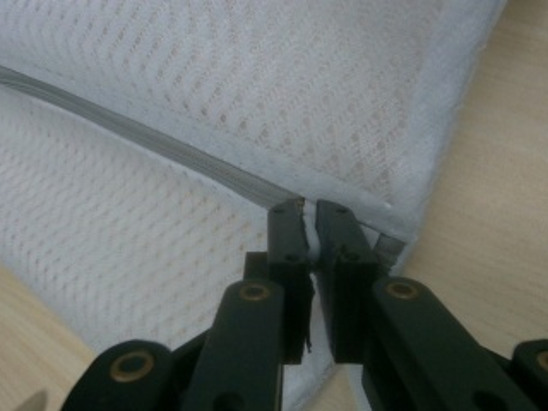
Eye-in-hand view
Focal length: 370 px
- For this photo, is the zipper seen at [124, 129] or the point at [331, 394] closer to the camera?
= point at [331, 394]
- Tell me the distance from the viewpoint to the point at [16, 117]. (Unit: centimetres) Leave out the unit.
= 18.9
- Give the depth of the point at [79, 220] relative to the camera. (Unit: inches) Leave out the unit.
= 6.6
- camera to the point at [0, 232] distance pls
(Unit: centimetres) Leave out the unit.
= 18.4
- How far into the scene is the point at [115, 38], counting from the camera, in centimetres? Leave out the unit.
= 15.5
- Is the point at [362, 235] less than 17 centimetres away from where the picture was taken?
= Yes
